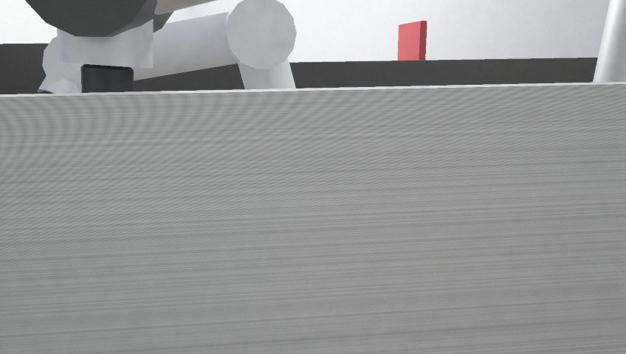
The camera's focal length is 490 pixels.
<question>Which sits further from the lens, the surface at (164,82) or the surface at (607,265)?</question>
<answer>surface at (164,82)</answer>
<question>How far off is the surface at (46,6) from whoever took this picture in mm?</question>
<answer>351</answer>
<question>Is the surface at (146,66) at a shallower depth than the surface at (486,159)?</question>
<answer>no</answer>
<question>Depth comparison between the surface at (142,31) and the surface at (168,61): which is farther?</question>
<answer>surface at (168,61)</answer>
